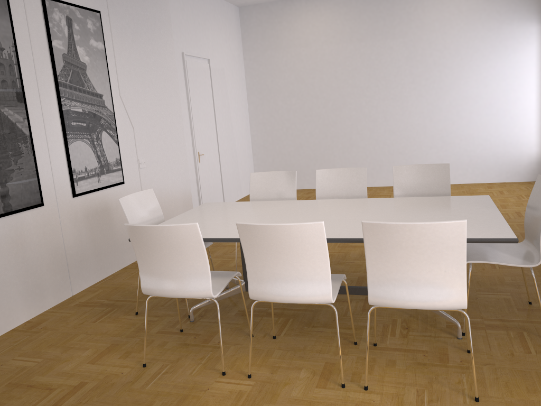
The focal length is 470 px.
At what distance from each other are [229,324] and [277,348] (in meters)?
0.54

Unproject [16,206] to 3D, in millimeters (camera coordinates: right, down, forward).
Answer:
(-2015, 109, 3718)

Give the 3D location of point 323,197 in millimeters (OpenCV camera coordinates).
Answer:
(493, 45, 4351)

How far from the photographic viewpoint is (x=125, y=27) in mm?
5172

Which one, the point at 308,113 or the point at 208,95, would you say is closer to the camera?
the point at 208,95

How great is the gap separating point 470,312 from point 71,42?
13.4 feet

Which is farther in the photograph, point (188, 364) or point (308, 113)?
point (308, 113)

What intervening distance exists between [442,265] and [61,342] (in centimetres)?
267

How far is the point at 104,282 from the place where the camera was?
4585 mm

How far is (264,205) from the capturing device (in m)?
3.94

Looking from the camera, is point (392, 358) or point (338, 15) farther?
point (338, 15)

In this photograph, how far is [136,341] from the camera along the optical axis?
3.27 metres

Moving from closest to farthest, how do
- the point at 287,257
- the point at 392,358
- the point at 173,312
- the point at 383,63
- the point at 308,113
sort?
the point at 287,257 < the point at 392,358 < the point at 173,312 < the point at 383,63 < the point at 308,113

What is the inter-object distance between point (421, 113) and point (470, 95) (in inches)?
32.2

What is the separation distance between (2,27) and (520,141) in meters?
7.46

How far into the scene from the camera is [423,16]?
784cm

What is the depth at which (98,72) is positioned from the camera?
184 inches

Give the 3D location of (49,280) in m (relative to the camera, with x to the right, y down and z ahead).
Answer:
(-1.90, 0.76, 4.04)

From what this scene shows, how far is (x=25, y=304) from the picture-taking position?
3786 millimetres

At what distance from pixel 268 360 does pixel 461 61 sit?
6.70 meters

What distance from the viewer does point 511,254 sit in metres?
3.00

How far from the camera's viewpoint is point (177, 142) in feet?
20.3

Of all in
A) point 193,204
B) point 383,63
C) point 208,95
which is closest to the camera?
point 193,204
